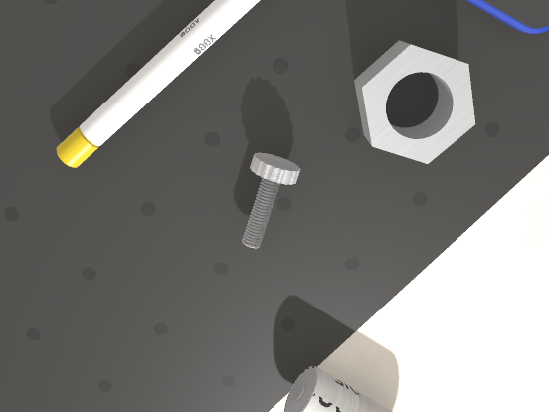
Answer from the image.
Question: What's the range from the camera to the pen at pixel (169, 63)?
a. 1.075 m b. 0.497 m c. 0.229 m d. 2.326 m
Answer: c

Question: How far from the camera would you say the surface at (283, 220) is?
a. 0.093 m b. 0.156 m c. 0.056 m d. 0.261 m
Answer: d

Question: Find the depth of the surface at (419, 342).
a. 0.442 m b. 0.282 m
Answer: b

Question: How much distance separates the camera from the surface at (528, 151)?
a. 0.581 m b. 0.384 m c. 0.254 m d. 0.879 m
Answer: c

Question: What depth does the camera see the bolt at pixel (267, 192) at?
a. 1.160 m b. 0.532 m c. 0.244 m
Answer: c

Question: Along the viewing direction, how far away is the nut at pixel (445, 113)?
a. 0.361 m b. 0.558 m c. 0.234 m d. 0.152 m
Answer: c

Question: Distance from camera to the surface at (350, 24): does it exceed 0.5 m?
a. No b. Yes
Answer: a

